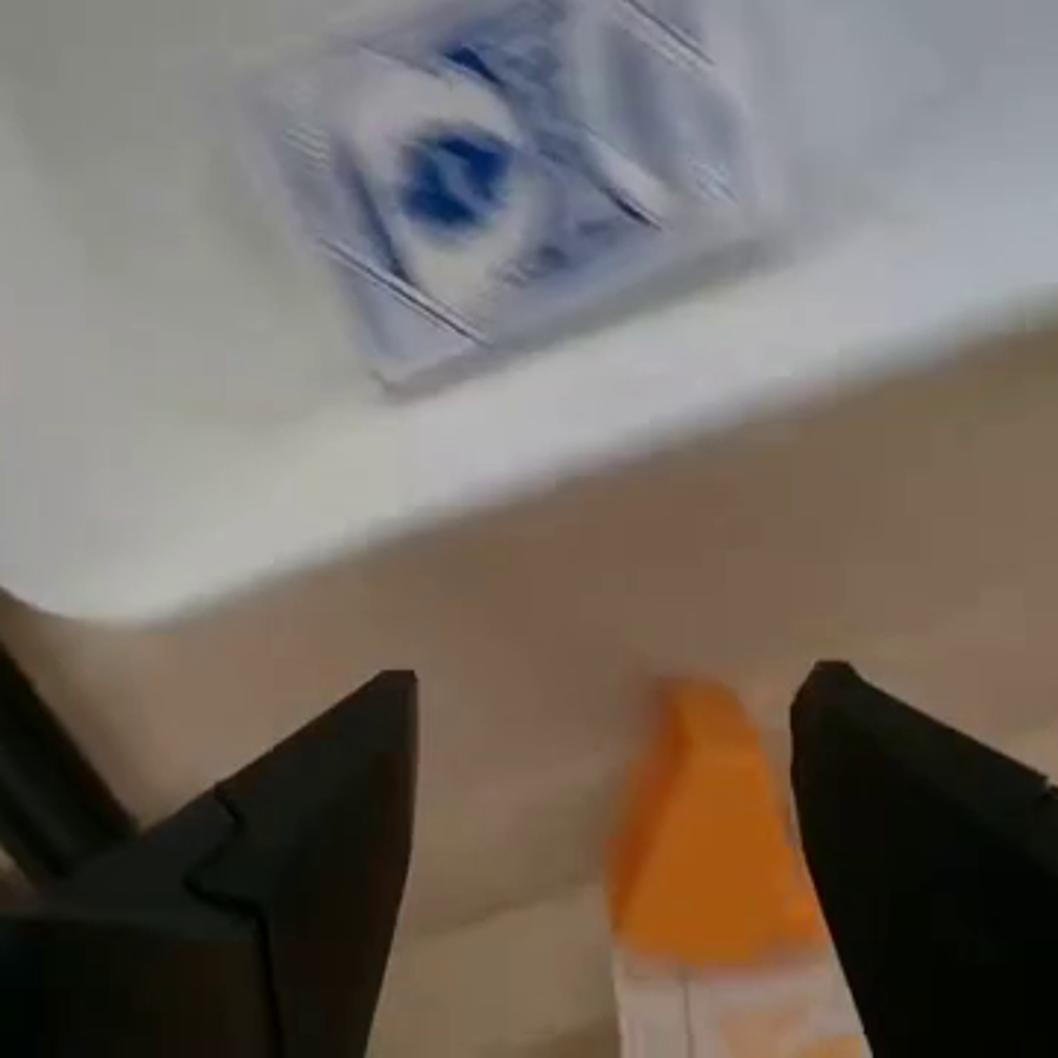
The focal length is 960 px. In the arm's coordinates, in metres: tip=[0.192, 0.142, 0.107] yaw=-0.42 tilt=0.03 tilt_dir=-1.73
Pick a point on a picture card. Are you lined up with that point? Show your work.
Picture card: pixel (524, 148)
Spot straight below the gripper: (557, 428)
Gap right in the image: about -0.007 m
Gap up in the image: about 0.060 m
Image right, in the arm's axes = (cos(yaw), sin(yaw)) = (cos(-0.42), sin(-0.42)) = (0.913, -0.408)
Image up, in the arm's axes = (-sin(yaw), cos(yaw)) = (0.408, 0.913)
Move = gap right * image right + gap up * image up = -0.007 * (0.913, -0.408) + 0.060 * (0.408, 0.913) = (0.018, 0.058) m
New position = tip + move = (0.192, 0.142) + (0.018, 0.058) = (0.210, 0.200) m
Distance to move = sqrt(0.018^2 + 0.058^2) = 0.061 m
Lined up (within 0.02 m)? 0.061 >= 0.02, so no
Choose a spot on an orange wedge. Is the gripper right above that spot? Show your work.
Orange wedge: pixel (709, 865)
Spot straight below the gripper: (557, 428)
Gap right in the image: about 0.037 m
Gap up in the image: about -0.103 m
Image right, in the arm's axes = (cos(yaw), sin(yaw)) = (cos(-0.42), sin(-0.42)) = (0.913, -0.408)
Image up, in the arm's axes = (-sin(yaw), cos(yaw)) = (0.408, 0.913)
Move = gap right * image right + gap up * image up = 0.037 * (0.913, -0.408) + (-0.103) * (0.408, 0.913) = (-0.008, -0.109) m
New position = tip + move = (0.192, 0.142) + (-0.008, -0.109) = (0.184, 0.033) m
Distance to move = sqrt((-0.008)^2 + (-0.109)^2) = 0.109 m
Lined up (within 0.02 m)? 0.109 >= 0.02, so no
